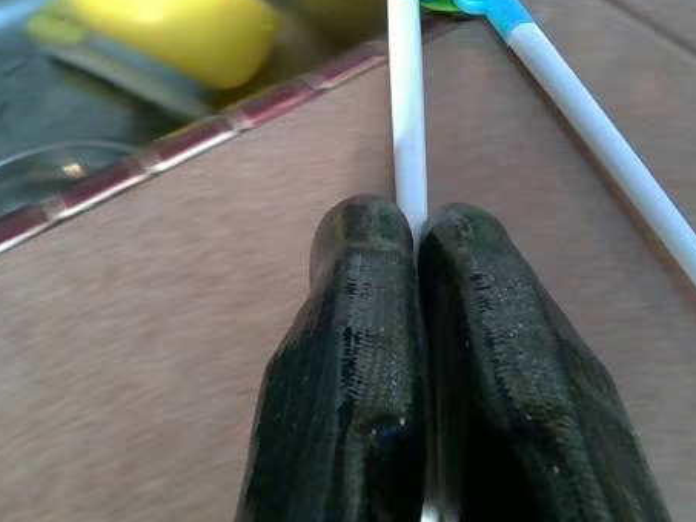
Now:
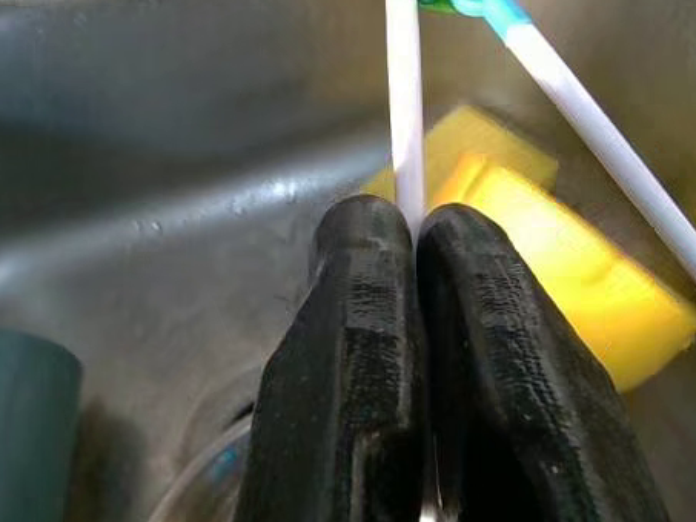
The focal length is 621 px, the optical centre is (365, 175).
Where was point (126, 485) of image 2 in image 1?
out of view
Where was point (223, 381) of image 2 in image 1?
out of view
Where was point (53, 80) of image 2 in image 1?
out of view
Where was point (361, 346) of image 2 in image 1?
on the gripper
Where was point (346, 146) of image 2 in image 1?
out of view
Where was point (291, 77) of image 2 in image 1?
out of view
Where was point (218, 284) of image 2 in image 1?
out of view
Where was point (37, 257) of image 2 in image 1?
out of view
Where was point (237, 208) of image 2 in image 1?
out of view
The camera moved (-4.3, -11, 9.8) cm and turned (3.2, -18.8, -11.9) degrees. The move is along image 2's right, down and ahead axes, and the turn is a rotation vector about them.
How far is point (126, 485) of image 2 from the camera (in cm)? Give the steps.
Match in image 1: out of view, so can't triangulate
Estimated depth: about 26.7 cm
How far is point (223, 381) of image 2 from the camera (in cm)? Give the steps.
Match in image 1: out of view, so can't triangulate
Estimated depth: about 29.8 cm
